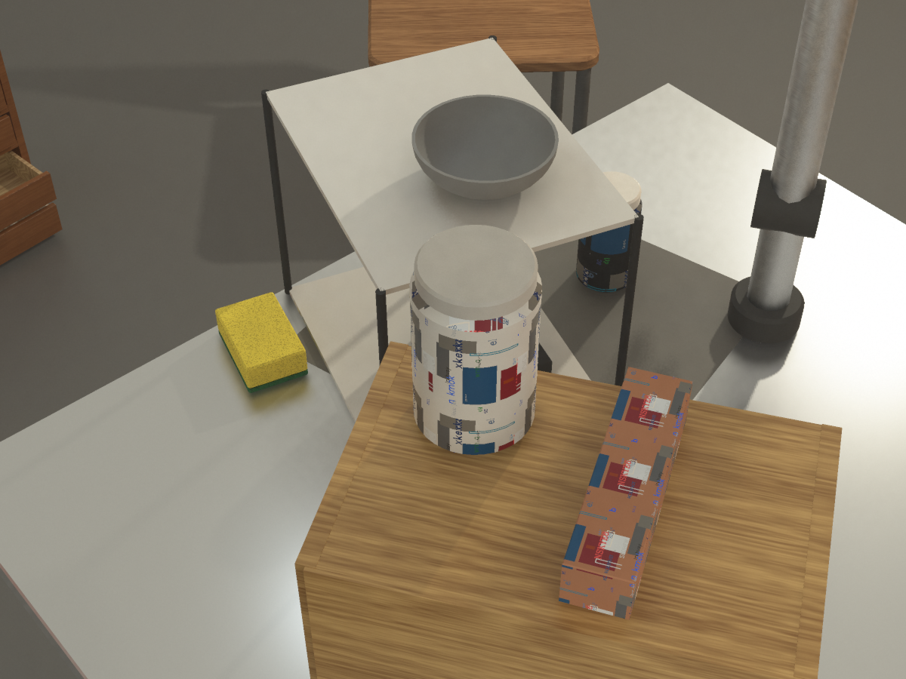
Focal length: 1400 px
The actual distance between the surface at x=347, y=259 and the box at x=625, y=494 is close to 0.72m.
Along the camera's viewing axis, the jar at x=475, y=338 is 0.88m out.
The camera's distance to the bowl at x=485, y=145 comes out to 1.25m.
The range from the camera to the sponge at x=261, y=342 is 1.40m.
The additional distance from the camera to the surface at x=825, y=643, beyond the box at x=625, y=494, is 0.30m.
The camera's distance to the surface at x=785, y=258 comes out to 1.38m.
